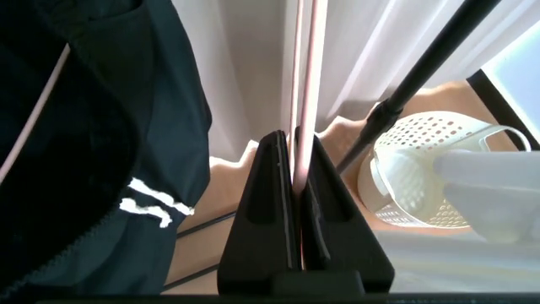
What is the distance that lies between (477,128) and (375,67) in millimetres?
410

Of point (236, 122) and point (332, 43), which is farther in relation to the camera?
point (236, 122)

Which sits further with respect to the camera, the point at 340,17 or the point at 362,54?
the point at 362,54

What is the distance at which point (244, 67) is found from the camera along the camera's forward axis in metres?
0.753

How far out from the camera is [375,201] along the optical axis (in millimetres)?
1013

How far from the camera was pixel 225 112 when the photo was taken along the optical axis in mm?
843

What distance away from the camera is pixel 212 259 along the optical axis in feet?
3.657

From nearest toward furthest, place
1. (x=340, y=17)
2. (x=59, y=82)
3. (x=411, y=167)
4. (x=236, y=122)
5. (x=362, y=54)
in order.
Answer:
(x=59, y=82) → (x=340, y=17) → (x=362, y=54) → (x=236, y=122) → (x=411, y=167)

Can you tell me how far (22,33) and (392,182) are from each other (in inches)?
48.19

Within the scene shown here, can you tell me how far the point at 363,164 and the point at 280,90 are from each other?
0.456 meters

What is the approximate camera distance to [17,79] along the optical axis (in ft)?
0.662

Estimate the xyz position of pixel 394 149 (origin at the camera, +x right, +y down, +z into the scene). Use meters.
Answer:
(0.551, -0.018, 1.196)

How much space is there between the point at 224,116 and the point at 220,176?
1.478 ft

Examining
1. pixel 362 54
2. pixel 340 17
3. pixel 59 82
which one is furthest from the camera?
pixel 362 54

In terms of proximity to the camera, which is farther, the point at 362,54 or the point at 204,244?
the point at 204,244

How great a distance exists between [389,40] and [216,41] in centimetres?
50.8

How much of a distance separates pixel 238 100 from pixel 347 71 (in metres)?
0.355

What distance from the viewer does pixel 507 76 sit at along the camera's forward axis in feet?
3.804

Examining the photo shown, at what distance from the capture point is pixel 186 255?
1123 mm

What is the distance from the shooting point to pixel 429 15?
72.6 centimetres

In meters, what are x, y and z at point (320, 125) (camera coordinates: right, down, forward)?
(0.227, -0.125, 1.203)

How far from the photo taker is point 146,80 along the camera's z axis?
0.870 ft

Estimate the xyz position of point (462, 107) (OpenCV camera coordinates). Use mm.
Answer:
(939, -224, 1315)
